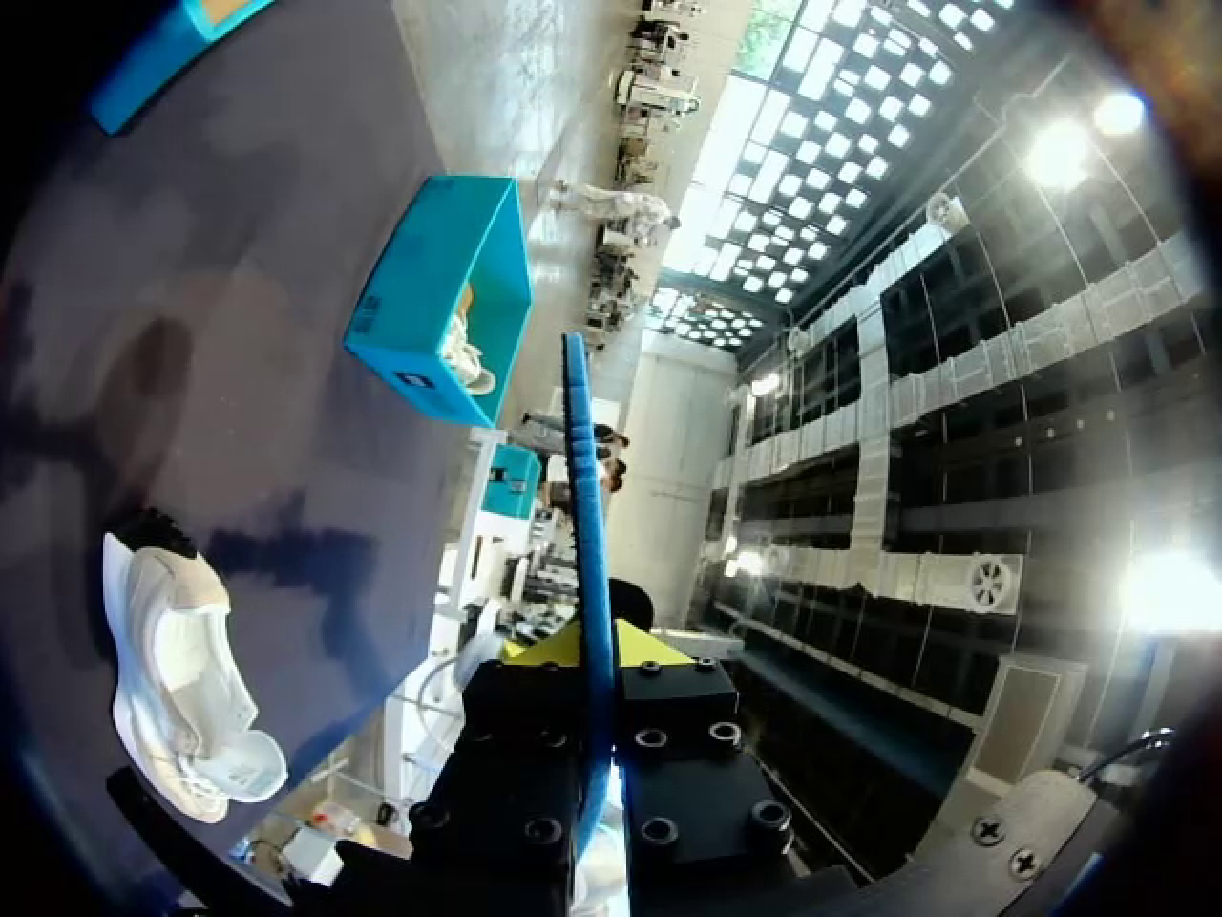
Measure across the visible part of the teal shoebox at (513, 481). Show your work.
True size ≈ 28.4 cm
Edge pixels: (505, 513), (522, 447)
Apparent size = √((522 - 505)² + (513 - 447)²) = 68 px
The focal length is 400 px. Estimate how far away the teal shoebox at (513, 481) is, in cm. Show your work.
Distance = focal length · true size / apparent size = 400 · 28.4 / 68 = 167.1 cm
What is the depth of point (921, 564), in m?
4.034
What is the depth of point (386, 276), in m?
0.416
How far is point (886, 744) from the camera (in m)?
3.237
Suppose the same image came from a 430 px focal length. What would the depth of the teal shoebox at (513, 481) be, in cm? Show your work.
Distance = focal length · true size / apparent size = 430 · 28.4 / 68 = 179.6 cm
